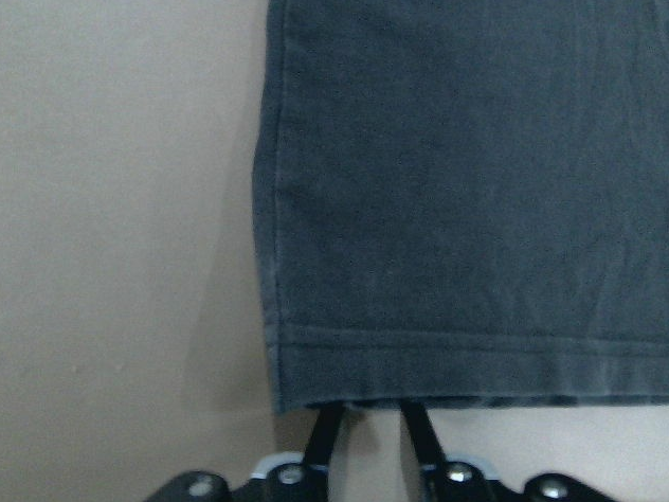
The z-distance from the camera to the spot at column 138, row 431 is 0.129 metres.
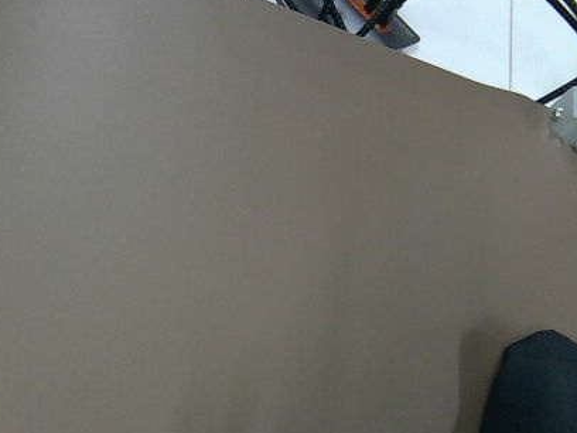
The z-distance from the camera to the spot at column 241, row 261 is 0.321 metres.
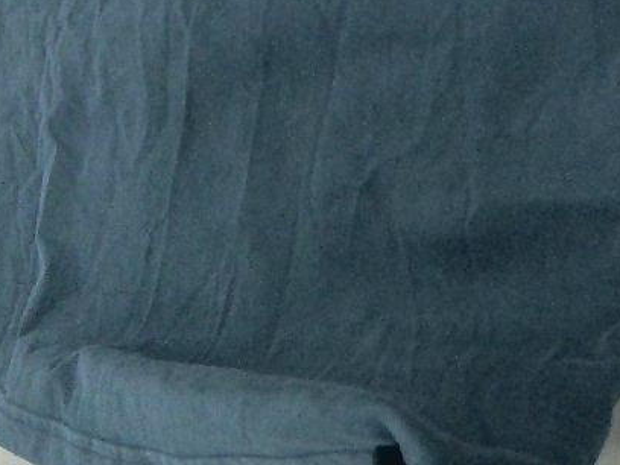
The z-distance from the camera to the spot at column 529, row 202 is 0.208 metres.
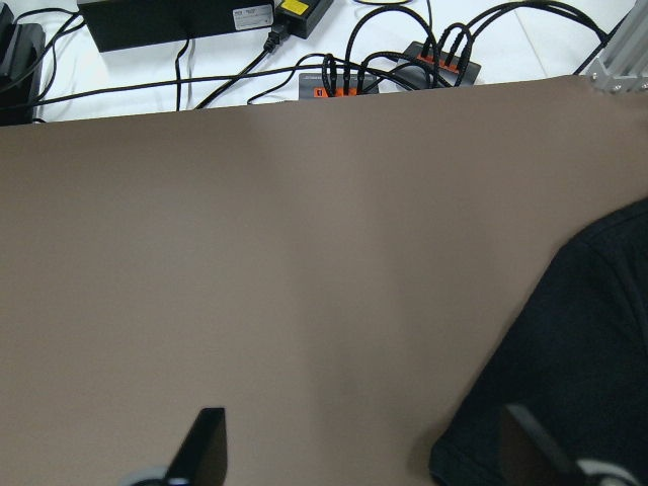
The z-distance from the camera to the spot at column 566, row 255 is 0.415 metres.
